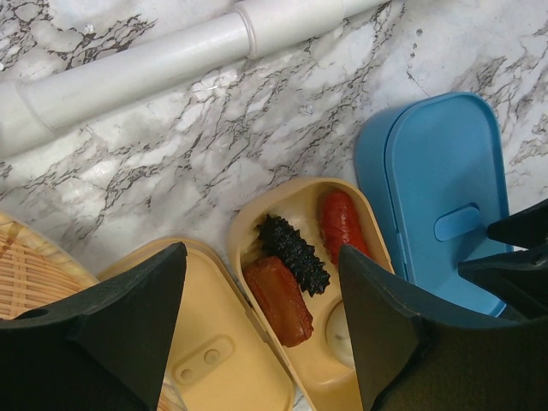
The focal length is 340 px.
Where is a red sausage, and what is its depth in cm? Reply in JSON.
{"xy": [339, 223], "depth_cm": 24.0}
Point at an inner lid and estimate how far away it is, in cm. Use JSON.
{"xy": [443, 153], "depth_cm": 24.0}
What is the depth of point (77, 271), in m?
0.182
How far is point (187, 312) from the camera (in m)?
0.237
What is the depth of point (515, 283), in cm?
20.7
